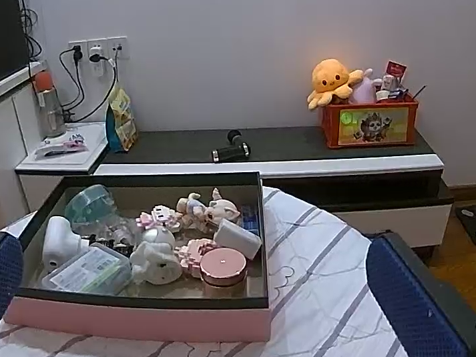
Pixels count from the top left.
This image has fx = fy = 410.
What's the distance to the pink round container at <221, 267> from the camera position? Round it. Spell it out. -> thirty-eight centimetres
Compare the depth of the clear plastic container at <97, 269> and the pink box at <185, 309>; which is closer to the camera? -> the pink box
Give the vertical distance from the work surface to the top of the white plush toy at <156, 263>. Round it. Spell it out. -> five centimetres
